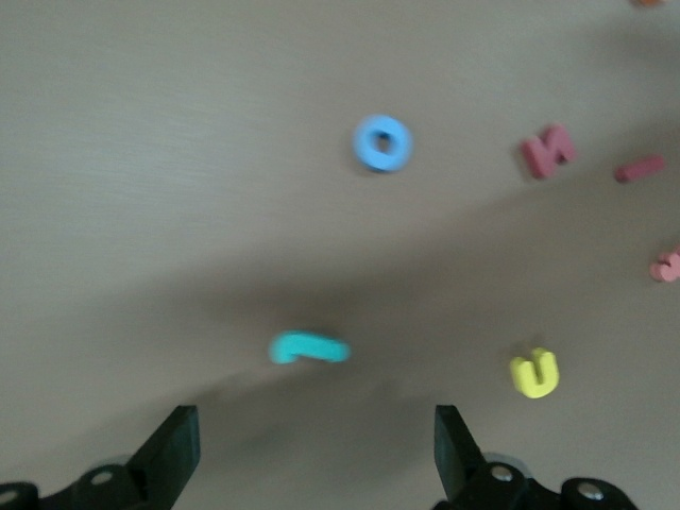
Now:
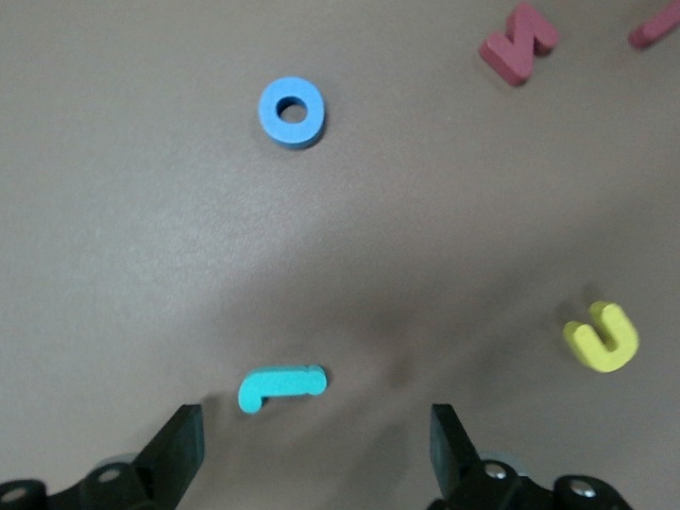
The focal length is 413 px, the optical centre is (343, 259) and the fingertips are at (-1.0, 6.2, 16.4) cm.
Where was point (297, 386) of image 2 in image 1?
[324, 352]
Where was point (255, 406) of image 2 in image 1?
[287, 359]
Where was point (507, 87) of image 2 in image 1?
[529, 177]
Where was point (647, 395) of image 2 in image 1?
[550, 420]
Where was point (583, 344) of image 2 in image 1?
[524, 375]
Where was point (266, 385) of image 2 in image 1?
[299, 345]
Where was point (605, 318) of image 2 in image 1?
[542, 360]
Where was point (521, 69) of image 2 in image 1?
[543, 168]
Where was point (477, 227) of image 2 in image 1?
[479, 269]
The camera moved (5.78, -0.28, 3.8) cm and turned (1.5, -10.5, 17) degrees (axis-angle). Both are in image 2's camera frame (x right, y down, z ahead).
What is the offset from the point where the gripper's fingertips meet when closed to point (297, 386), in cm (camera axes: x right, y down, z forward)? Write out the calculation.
In image 1: (324, 352)
Lens distortion: small
Corrected for the turn = (324, 352) rotated by (-1.5, 10.5, -17) degrees = (429, 355)
Parallax in x = 429 - 297 = 132 px
Pixels from centre = 429 - 343 = 86 px
Depth = (focal length * move right - pixels from centre * move ahead) / parallax = (413 * 5.78 - 86 * 3.8) / 132 = (2387.14 - 326.8) / 132 = 2060.34 / 132 = 15.6 cm
Right of the camera = (x - centre x) * depth / focal length = (297 - 343) * 15.6 / 413 = -1.7 cm
Down from the camera = (y - centre y) * depth / focal length = (386 - 259) * 15.6 / 413 = 4.8 cm
From the fingertips = (right, down, depth) - fingertips = (-1.7, 4.8, 15.6) - (-1.0, 6.2, 16.4) = (-0.7, -1.4, -0.8) cm
Between the fingers? maybe
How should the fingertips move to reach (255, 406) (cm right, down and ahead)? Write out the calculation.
In image 1: (287, 359)
Lens distortion: small
Corrected for the turn = (287, 359) rotated by (-1.5, 10.5, -17) degrees = (395, 371)
Parallax in x = 395 - 255 = 140 px
Pixels from centre = 395 - 343 = 52 px
Depth = (focal length * move right - pixels from centre * move ahead) / parallax = (413 * 5.78 - 52 * 3.8) / 140 = (2387.14 - 197.6) / 140 = 2189.54 / 140 = 15.6 cm
Right of the camera = (x - centre x) * depth / focal length = (255 - 343) * 15.6 / 413 = -3.3 cm
Down from the camera = (y - centre y) * depth / focal length = (406 - 259) * 15.6 / 413 = 5.6 cm
From the fingertips = (right, down, depth) - fingertips = (-3.3, 5.6, 15.6) - (-1.0, 6.2, 16.4) = (-2.3, -0.6, -0.8) cm
Between the fingers? maybe
